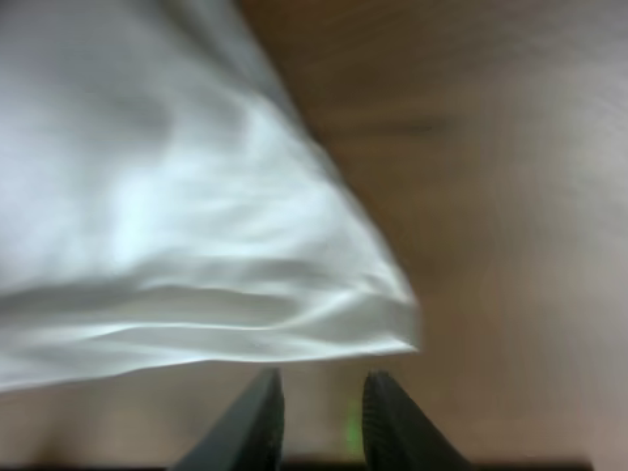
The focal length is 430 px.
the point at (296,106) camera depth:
12.4 cm
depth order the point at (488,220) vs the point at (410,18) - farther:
the point at (488,220)
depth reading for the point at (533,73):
10.6 cm
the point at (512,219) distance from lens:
14.2 cm
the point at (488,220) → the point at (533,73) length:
5.3 cm
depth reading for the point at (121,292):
21.7 cm
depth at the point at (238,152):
14.0 cm
